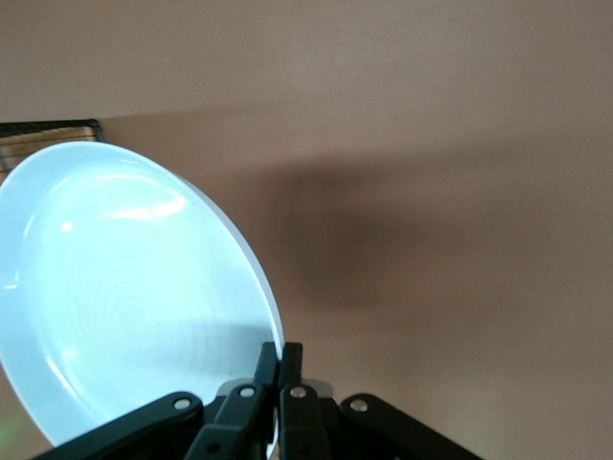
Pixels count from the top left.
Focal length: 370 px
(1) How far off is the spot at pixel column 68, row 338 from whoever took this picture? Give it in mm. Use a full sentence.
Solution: From where the picture was taken, the spot at pixel column 68, row 338 is about 199 mm away.
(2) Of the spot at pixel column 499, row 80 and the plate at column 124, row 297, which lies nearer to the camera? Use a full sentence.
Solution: For the spot at pixel column 499, row 80 versus the plate at column 124, row 297, closer to the camera is the plate at column 124, row 297.
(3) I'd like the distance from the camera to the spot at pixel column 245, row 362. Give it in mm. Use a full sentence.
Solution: Measured from the camera, the spot at pixel column 245, row 362 is 169 mm away.
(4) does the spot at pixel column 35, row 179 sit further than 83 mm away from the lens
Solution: yes
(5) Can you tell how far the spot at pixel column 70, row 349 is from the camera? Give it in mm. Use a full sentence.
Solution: The estimated depth of the spot at pixel column 70, row 349 from the camera is 200 mm.
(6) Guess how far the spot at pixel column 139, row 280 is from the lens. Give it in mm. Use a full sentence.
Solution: The depth of the spot at pixel column 139, row 280 is 179 mm.
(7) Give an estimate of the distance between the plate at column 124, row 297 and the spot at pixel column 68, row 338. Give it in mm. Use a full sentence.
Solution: The direct distance between the plate at column 124, row 297 and the spot at pixel column 68, row 338 works out to 49 mm.
